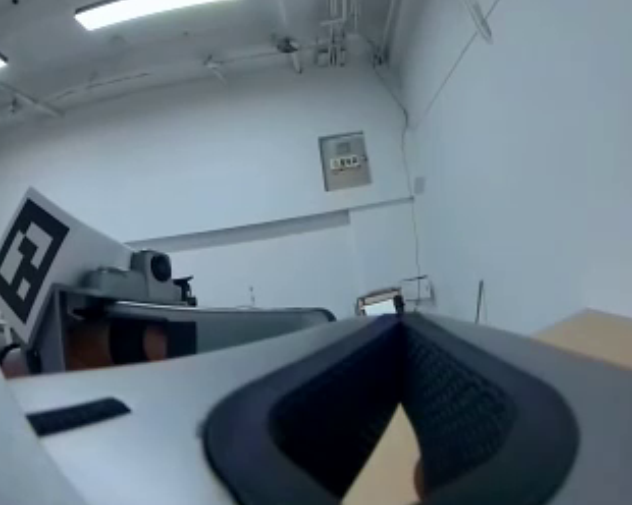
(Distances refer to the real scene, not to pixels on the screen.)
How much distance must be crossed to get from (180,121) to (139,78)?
0.604 meters

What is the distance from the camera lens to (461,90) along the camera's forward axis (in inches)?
56.24

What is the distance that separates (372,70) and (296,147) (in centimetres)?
107.9

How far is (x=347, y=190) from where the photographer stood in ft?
9.235

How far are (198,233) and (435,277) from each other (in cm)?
227.6

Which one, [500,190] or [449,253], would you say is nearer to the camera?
[500,190]

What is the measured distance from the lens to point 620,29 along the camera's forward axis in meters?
0.407

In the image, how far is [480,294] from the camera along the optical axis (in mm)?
1864

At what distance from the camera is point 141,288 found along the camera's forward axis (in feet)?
0.599

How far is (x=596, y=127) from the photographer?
630mm

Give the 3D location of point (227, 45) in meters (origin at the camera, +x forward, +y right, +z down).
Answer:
(2.409, -0.894, -1.777)

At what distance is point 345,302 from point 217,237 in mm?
1375

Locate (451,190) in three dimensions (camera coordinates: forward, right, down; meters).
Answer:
(1.934, 0.916, -0.402)

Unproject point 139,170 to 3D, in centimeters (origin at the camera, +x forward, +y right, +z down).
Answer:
(307.7, -185.6, -75.7)

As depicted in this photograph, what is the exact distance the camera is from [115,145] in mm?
3094

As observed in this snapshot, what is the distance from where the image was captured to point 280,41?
211.0 centimetres

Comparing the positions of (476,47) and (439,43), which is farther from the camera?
(439,43)

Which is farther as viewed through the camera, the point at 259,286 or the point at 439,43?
the point at 259,286

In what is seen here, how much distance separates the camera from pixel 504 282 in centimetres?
150.7

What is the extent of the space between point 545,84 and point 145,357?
4.152ft

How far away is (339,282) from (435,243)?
96.7 cm

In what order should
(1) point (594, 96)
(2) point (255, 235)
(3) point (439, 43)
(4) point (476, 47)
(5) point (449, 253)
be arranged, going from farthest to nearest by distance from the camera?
(2) point (255, 235) > (5) point (449, 253) > (3) point (439, 43) > (4) point (476, 47) > (1) point (594, 96)

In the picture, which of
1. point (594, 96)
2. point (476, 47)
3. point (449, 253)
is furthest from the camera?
point (449, 253)
